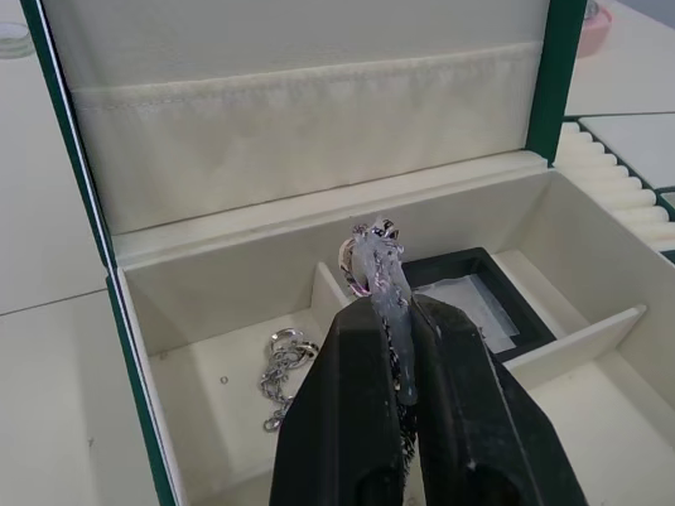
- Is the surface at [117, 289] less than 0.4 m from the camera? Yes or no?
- yes
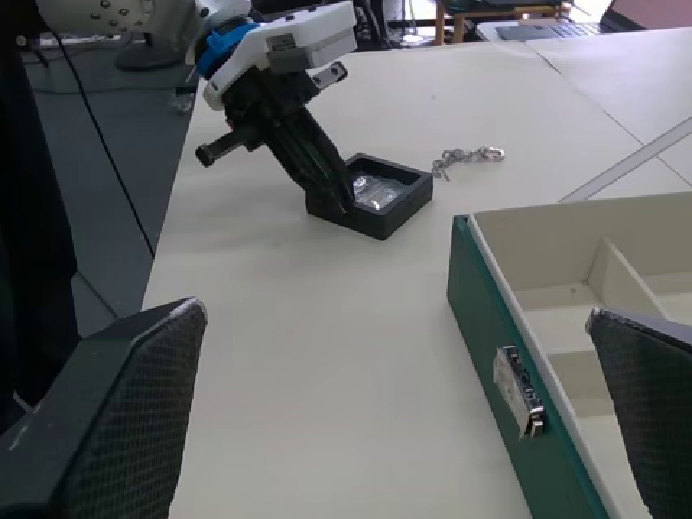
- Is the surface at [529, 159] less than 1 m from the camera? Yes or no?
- yes
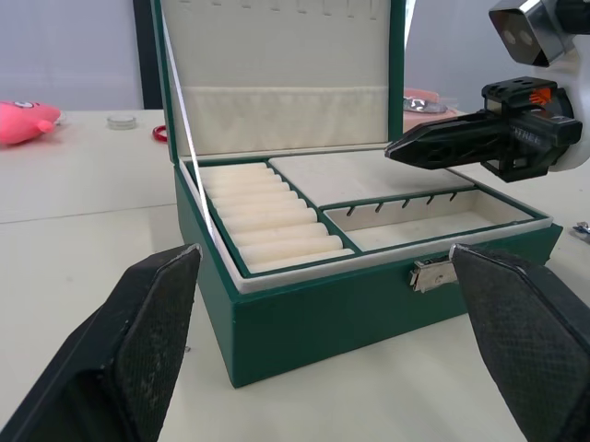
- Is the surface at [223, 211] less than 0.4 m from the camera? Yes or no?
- yes
